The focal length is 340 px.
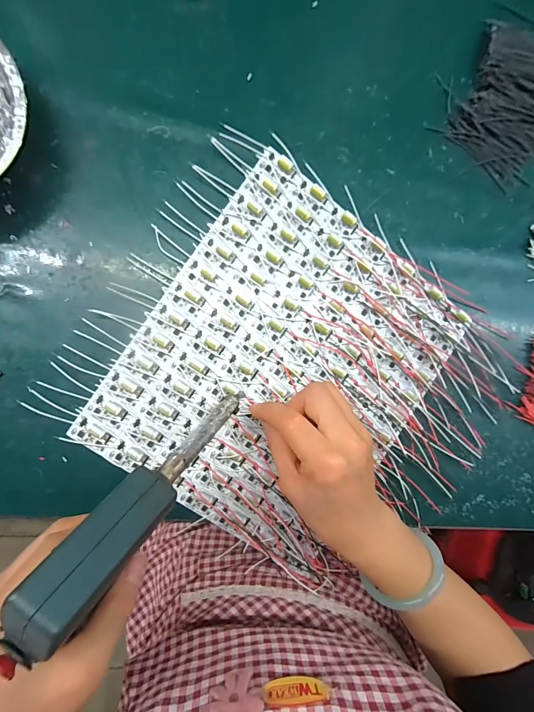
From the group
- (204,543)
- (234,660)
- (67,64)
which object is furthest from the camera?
(204,543)

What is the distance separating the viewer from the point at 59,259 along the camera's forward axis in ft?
0.894

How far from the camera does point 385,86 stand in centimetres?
33.3

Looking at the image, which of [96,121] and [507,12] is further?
[507,12]

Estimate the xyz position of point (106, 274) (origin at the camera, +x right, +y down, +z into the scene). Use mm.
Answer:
(-130, -63, 280)

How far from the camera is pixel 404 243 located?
0.329 metres

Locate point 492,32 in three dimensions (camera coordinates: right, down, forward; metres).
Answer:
(0.191, -0.270, 0.341)

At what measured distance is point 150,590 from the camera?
383 mm

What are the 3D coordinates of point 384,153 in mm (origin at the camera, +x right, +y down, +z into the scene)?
(101, -172, 332)

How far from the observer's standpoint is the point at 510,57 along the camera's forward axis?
34.3cm

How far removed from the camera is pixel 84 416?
266mm

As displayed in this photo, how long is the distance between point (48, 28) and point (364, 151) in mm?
259

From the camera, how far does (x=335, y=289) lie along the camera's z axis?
31.6 cm

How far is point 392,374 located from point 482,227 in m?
0.163

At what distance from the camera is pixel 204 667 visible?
0.211 metres

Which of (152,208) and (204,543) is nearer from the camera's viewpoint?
(152,208)

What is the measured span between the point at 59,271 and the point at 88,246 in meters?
0.029

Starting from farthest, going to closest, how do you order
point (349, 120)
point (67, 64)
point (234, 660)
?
1. point (349, 120)
2. point (67, 64)
3. point (234, 660)

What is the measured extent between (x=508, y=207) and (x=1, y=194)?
0.437m

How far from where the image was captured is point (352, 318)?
31.5 centimetres

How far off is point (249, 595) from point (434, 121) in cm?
47.7

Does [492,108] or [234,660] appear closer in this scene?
[234,660]

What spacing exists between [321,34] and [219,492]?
1.286ft
